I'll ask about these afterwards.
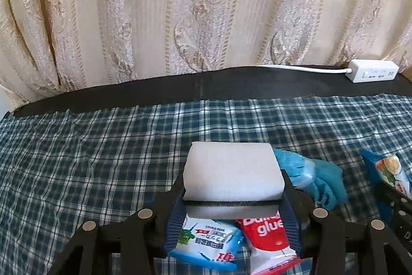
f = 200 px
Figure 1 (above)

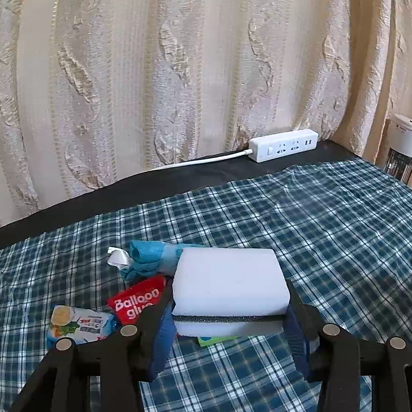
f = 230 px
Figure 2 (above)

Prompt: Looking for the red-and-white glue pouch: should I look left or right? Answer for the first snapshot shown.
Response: right

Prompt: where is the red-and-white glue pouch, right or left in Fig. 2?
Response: left

